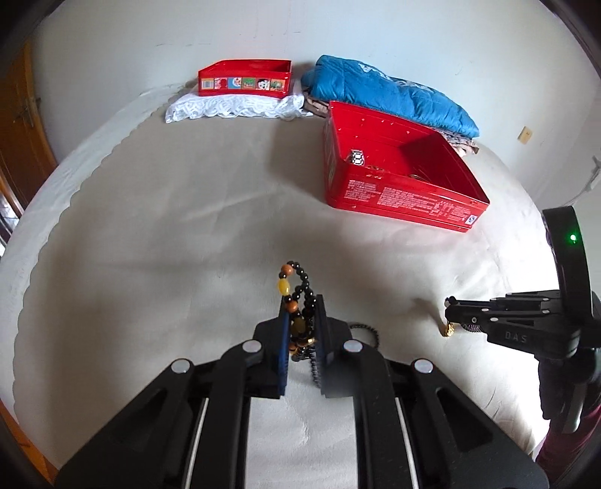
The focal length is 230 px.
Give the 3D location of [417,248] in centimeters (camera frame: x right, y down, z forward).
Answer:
(14.5, 0.0, 26.6)

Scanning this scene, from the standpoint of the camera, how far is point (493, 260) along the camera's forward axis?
0.28 m

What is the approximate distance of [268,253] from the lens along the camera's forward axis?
231 millimetres

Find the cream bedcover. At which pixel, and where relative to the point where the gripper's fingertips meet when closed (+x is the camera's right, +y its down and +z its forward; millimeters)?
(169, 263), offset (-134, -19, 76)

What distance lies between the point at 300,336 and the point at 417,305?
6.55 inches

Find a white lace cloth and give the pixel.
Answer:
(233, 107)

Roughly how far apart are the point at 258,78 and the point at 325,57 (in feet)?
0.66

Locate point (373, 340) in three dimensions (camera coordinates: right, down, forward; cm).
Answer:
(6.6, 8.4, 19.2)

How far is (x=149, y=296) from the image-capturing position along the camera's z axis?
0.18 meters

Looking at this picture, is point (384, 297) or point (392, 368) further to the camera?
point (384, 297)

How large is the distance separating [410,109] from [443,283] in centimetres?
42.0

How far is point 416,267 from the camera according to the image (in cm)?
24.8

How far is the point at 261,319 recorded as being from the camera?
0.627 feet

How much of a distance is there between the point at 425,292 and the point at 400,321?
5.2cm

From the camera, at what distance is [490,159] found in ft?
1.94

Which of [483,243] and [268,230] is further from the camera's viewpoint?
[483,243]

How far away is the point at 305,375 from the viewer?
167mm

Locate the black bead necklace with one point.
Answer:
[300, 296]

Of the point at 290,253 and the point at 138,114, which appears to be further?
the point at 138,114

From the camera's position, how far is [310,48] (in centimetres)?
52.3
